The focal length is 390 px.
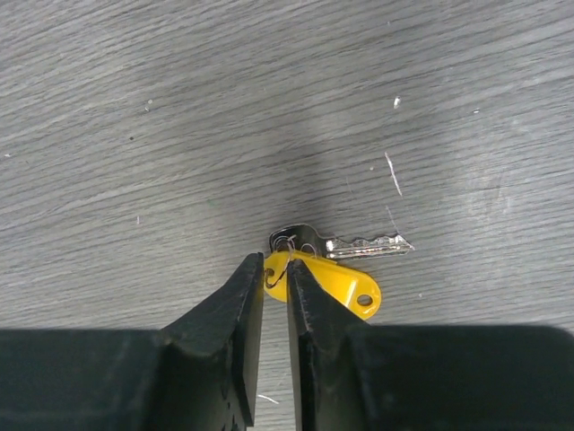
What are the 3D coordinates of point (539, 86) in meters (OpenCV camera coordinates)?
(0.082, -0.042, 0.127)

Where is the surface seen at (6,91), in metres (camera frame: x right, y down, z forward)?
(-0.117, -0.052, 0.160)

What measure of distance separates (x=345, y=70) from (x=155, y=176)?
0.084 m

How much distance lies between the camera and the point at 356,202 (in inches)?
5.74

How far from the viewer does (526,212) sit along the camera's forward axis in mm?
136

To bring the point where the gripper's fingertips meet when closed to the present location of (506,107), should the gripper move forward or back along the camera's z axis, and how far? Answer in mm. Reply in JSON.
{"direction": "back", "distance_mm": 19}

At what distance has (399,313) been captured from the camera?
15.3 centimetres

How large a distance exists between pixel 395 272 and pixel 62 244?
0.479 ft

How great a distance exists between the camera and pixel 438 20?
0.127 m

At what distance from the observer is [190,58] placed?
144mm

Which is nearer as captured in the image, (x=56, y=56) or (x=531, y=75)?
(x=531, y=75)

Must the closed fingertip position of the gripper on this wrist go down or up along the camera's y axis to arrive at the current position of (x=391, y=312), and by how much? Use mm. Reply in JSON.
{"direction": "down", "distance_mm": 18}

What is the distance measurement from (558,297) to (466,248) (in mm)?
38

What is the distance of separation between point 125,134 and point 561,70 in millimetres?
157

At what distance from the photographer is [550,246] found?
0.138 m

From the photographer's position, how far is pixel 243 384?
0.084 metres

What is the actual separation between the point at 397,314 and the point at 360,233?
3.7cm

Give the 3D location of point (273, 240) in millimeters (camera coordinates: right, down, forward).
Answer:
(-5, 10, 155)

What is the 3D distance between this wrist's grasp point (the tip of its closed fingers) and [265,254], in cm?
1.0

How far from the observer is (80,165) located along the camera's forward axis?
162mm

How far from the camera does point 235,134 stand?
5.81 inches

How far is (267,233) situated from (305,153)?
0.035 m

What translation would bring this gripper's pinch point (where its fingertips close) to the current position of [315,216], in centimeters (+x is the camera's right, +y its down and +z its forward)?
(1.6, -1.9, 0.1)

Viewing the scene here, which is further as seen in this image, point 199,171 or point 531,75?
point 199,171
